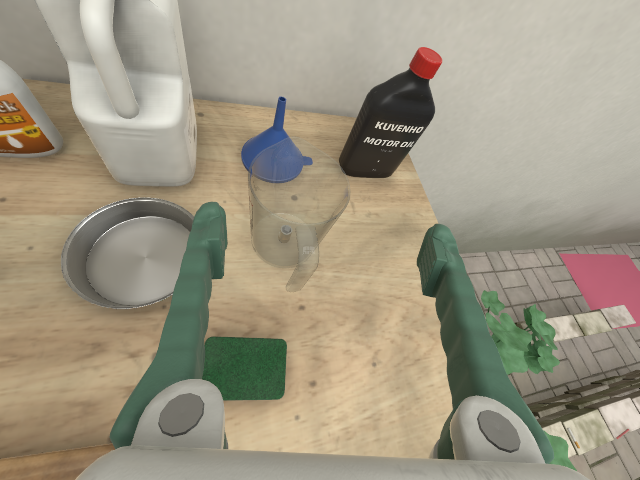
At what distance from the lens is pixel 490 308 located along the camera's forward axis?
49.66 inches

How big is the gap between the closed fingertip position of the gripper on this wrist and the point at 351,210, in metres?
0.332

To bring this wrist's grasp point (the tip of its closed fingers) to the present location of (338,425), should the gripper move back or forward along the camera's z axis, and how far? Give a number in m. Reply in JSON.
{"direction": "forward", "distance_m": 0.156}

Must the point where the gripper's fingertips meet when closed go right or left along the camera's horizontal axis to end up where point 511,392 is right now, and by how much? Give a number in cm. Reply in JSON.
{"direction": "right", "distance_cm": 5.2}

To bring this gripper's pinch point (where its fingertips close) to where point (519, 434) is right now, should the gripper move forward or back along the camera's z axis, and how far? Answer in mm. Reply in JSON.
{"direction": "back", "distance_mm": 111}

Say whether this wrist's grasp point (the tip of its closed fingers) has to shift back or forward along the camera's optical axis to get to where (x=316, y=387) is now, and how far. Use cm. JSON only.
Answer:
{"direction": "forward", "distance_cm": 16.9}

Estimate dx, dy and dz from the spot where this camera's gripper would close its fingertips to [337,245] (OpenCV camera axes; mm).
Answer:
(26, 13, 279)

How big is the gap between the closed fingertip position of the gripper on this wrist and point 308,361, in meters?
0.246

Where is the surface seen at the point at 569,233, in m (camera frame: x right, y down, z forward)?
(1.636, -0.043, 1.771)

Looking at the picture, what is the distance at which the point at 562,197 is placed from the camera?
1.252 m

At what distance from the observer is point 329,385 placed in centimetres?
35.1

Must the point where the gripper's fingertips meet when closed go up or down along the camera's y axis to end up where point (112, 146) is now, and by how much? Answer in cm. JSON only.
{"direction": "up", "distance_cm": 11.4}

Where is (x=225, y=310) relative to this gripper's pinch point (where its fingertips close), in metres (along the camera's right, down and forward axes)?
(-0.130, 0.098, 0.184)

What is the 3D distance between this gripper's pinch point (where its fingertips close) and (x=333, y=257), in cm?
26.9

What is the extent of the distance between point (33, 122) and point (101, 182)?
97mm

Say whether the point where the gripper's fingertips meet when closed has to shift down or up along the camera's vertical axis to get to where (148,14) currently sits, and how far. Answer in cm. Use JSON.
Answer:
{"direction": "up", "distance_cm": 22.8}

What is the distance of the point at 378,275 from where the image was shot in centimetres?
44.9

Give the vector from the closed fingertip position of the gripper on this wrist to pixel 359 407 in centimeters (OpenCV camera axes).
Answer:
(4.7, 21.9, 17.1)

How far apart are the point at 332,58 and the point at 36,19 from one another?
0.451 metres

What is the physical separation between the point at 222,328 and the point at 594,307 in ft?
8.237
